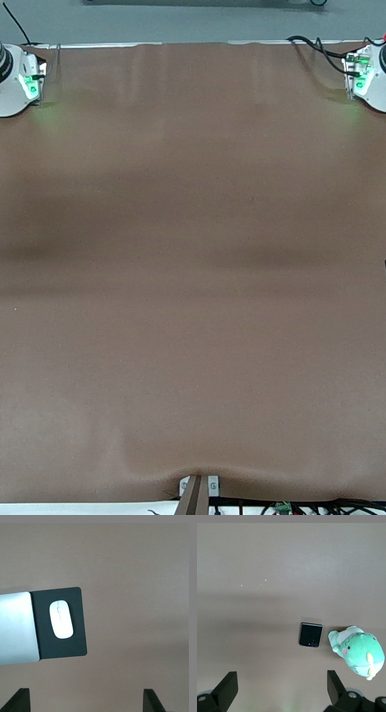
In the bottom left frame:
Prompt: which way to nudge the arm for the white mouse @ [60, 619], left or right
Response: left

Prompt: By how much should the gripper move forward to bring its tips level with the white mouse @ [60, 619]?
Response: roughly 40.9 cm

